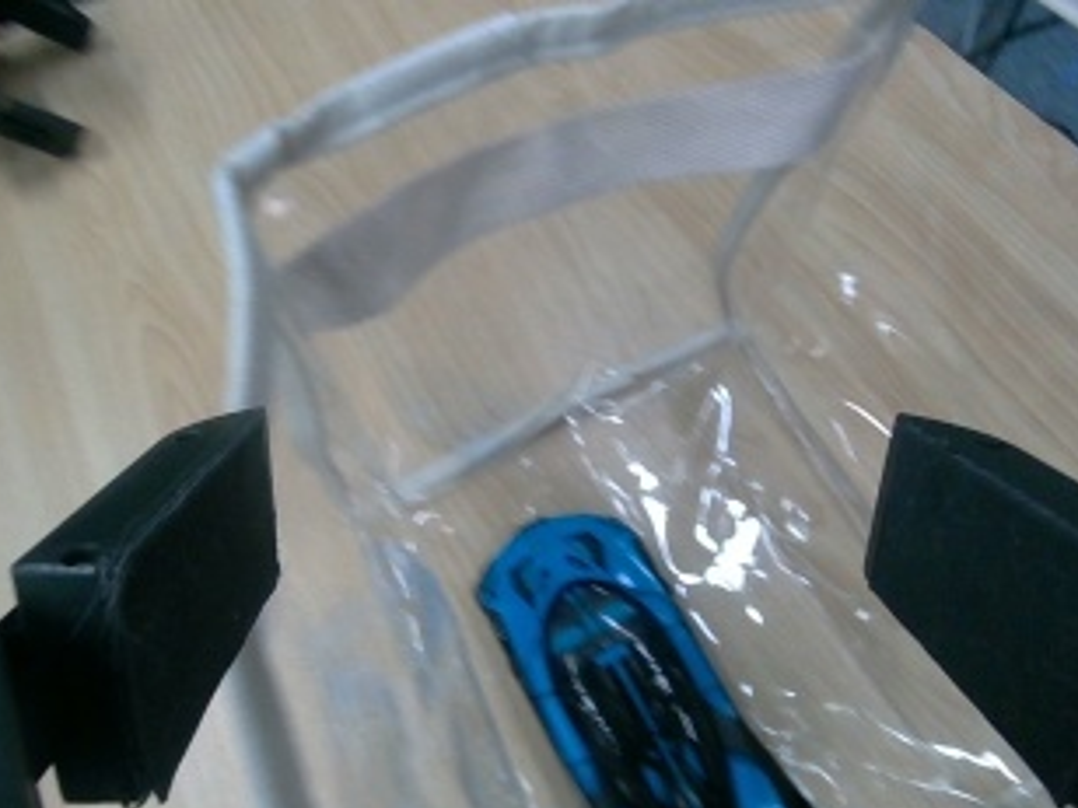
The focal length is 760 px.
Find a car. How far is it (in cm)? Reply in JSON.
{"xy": [631, 673], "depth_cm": 27.0}
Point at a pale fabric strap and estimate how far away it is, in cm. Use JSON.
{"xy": [579, 173], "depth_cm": 22.6}
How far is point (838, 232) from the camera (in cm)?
38.9
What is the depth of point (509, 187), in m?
0.217
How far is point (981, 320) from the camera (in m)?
0.361
